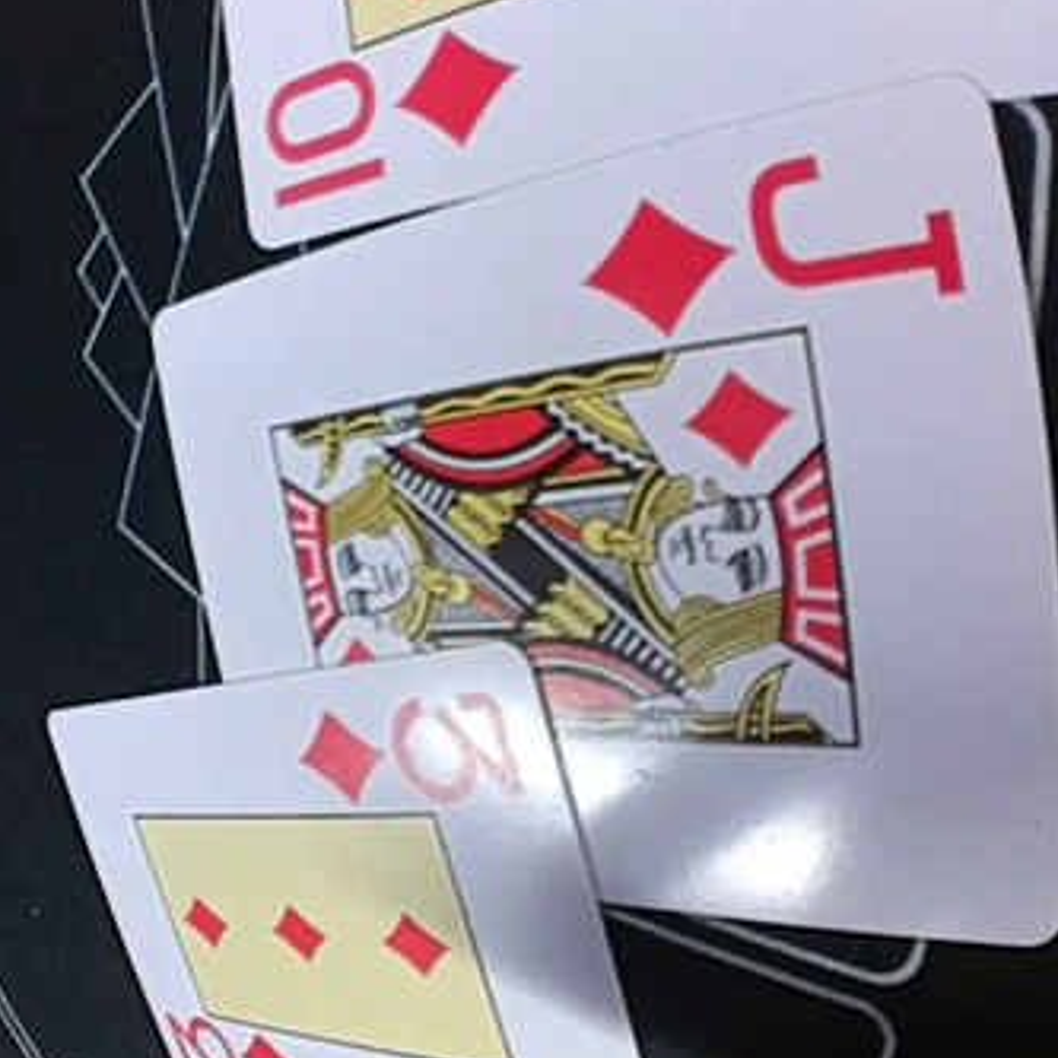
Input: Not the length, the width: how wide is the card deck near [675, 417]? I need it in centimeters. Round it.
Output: approx. 6 cm
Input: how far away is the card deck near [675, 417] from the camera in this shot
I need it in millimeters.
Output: approx. 81 mm
